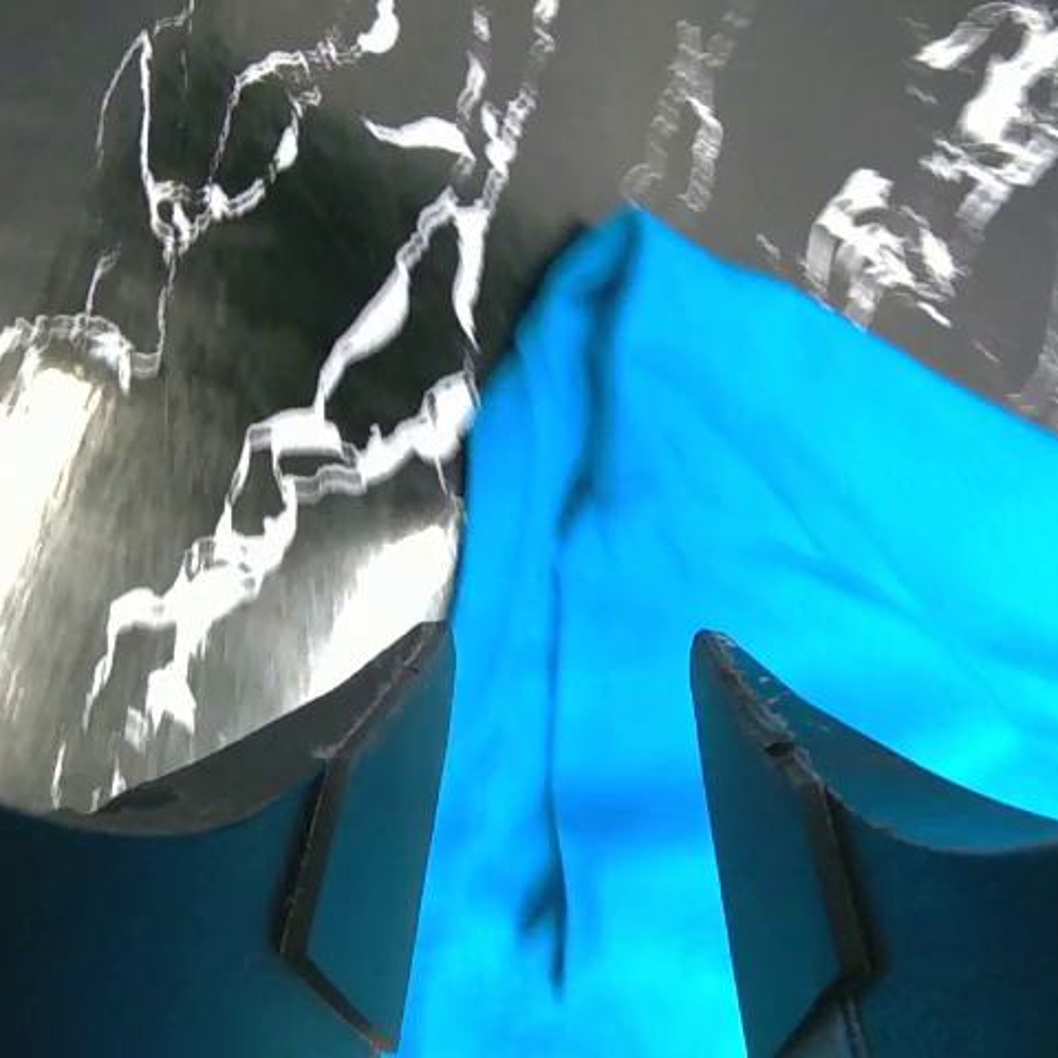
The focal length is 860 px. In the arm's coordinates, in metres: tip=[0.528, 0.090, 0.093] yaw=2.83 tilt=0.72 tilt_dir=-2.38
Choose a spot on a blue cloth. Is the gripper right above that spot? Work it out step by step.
Blue cloth: pixel (699, 452)
Spot straight below the gripper: (455, 540)
Offset right in the picture ~ 0.065 m
Offset up in the picture ~ 0.021 m
Picture right, in the arm's axes = (cos(yaw), sin(yaw)) = (cos(2.83), sin(2.83)) = (-0.952, 0.307)
Picture up, in the arm's axes = (-sin(yaw), cos(yaw)) = (-0.307, -0.952)
Move = offset right * picture right + offset up * picture up = 0.065 * (-0.952, 0.307) + 0.021 * (-0.307, -0.952) = (-0.068, 0.000) m
Goal = tip + move = (0.528, 0.090) + (-0.068, 0.000) = (0.460, 0.090) m
Distance to move = sqrt((-0.068)**2 + 0.000**2) = 0.068 m
Lined up (within 0.02 m)? 0.068 >= 0.02, so no
